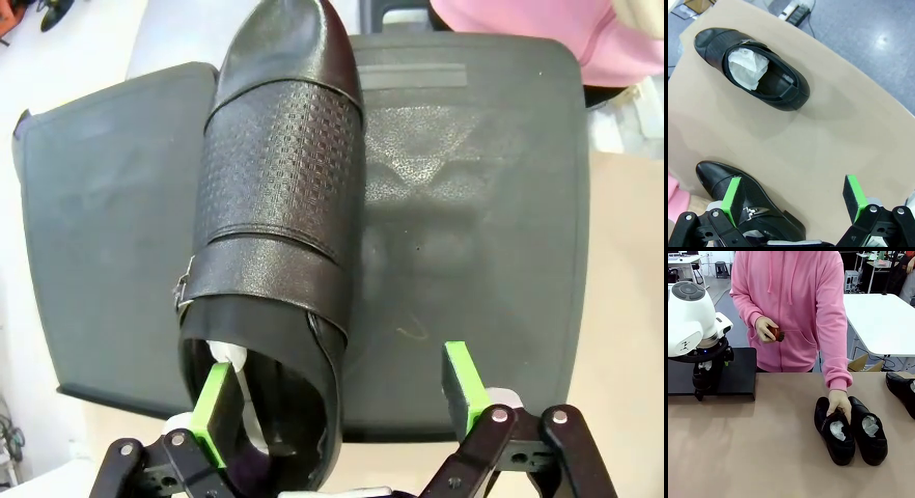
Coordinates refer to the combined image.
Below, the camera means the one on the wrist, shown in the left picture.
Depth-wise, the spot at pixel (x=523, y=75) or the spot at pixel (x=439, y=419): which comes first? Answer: spot at pixel (x=523, y=75)
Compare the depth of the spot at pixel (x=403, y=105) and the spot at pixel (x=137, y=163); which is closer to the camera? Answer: spot at pixel (x=403, y=105)
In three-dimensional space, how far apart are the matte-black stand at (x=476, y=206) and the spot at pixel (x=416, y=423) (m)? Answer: 0.141
